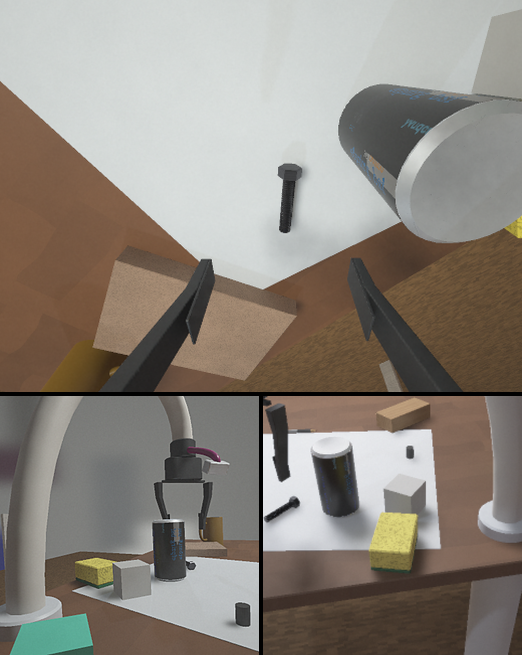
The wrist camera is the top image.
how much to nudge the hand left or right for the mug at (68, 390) Maybe 25.2 cm left.
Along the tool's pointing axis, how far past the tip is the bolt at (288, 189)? The bolt at (288, 189) is 7.6 cm ahead.
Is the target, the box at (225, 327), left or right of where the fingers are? Left, I think.
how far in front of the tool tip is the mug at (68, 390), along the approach Approximately 2.9 cm.
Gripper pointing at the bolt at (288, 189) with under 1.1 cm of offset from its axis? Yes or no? no
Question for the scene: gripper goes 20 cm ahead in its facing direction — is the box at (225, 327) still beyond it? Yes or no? no
